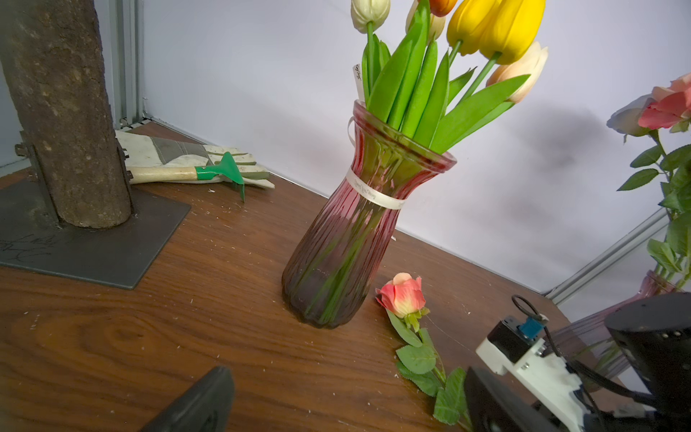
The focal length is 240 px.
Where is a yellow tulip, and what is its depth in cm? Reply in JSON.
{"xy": [509, 35], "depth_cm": 16.7}
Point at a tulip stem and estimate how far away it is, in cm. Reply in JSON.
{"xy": [497, 54], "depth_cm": 17.7}
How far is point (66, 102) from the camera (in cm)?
18.5
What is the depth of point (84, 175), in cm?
21.7
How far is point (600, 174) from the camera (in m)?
0.553
